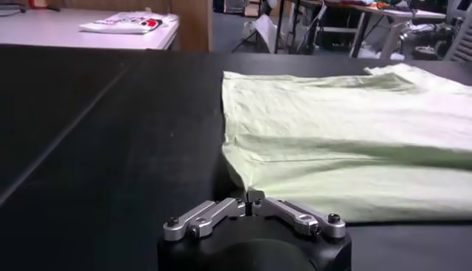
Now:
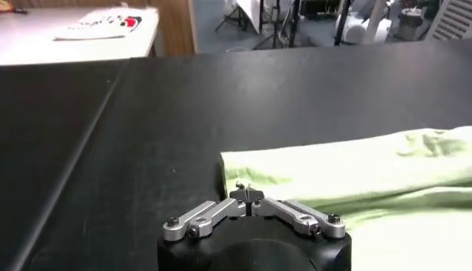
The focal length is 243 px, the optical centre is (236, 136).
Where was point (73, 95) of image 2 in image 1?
[88, 71]
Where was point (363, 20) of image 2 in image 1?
[376, 52]
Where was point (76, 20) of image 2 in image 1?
[102, 18]
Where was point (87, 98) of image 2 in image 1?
[100, 75]
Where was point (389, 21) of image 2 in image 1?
[402, 56]
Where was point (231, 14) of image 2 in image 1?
[249, 37]
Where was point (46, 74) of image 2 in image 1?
[67, 54]
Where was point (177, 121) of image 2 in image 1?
[182, 99]
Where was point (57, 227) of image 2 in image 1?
[50, 169]
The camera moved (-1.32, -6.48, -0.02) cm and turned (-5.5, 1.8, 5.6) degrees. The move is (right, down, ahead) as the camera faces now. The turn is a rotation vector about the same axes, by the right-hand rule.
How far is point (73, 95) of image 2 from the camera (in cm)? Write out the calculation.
Same point in image 1: (88, 71)
Lens distortion: small
Corrected for the turn = (88, 71) rotated by (5.5, -1.8, -5.6) degrees = (66, 60)
Disparity in y = 60 - 95 = -35 px
Pixels from centre = 60 - 136 = -76 px
Depth = (focal length * move down - pixels from centre * move ahead) / disparity = (243 * (-6.48) - (-76) * (-0.02)) / (-35) = (-1574.64 - 1.52) / (-35) = -1576.16 / (-35) = 45.0 cm
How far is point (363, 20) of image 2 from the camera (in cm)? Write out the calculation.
Same point in image 1: (376, 52)
Lens distortion: small
Corrected for the turn = (376, 52) rotated by (5.5, -1.8, -5.6) degrees = (361, 13)
Disparity in y = 13 - 20 = -7 px, too small to triangulate
Depth: about 263.5 cm
